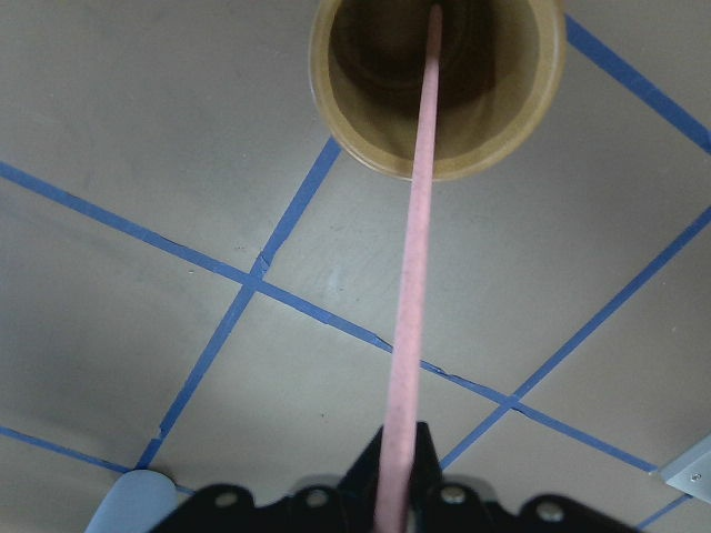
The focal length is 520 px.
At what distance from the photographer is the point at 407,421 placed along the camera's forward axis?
13.5 cm

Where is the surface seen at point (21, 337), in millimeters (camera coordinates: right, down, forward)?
(-251, 53, 384)

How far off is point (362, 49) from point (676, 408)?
0.401 metres

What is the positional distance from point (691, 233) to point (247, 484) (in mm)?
425

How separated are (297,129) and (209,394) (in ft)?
0.770

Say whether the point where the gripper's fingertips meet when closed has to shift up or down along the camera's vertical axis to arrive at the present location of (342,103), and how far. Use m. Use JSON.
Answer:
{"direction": "up", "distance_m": 0.118}

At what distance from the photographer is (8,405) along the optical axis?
421 mm

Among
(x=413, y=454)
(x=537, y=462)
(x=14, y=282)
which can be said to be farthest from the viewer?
(x=537, y=462)

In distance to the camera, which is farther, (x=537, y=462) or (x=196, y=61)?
(x=537, y=462)

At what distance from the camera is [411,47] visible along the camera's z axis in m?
0.280

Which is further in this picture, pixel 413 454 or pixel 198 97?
pixel 198 97

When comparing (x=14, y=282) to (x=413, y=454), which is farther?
(x=14, y=282)

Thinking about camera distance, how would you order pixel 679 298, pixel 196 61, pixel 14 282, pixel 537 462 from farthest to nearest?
pixel 537 462, pixel 679 298, pixel 14 282, pixel 196 61

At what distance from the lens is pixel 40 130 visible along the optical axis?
0.302 meters

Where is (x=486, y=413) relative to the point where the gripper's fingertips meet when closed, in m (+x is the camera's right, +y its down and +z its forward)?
(0.098, 0.069, 0.283)

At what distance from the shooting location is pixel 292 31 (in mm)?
278

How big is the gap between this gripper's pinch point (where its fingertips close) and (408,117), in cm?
16.6

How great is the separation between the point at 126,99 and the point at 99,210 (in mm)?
77

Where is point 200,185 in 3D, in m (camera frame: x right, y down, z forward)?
(-0.099, -0.051, 0.324)

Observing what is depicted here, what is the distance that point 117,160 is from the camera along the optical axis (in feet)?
1.030

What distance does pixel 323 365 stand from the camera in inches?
16.08

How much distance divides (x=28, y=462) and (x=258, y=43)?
16.62 inches

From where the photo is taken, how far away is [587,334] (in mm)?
400

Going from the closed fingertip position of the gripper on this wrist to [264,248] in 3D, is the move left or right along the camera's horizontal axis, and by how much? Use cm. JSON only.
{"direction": "left", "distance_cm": 7.5}

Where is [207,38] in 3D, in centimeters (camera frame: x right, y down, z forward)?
(-8.1, -12.3, 27.9)

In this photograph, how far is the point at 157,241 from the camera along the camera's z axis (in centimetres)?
34.4

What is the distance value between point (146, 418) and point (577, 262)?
364 millimetres
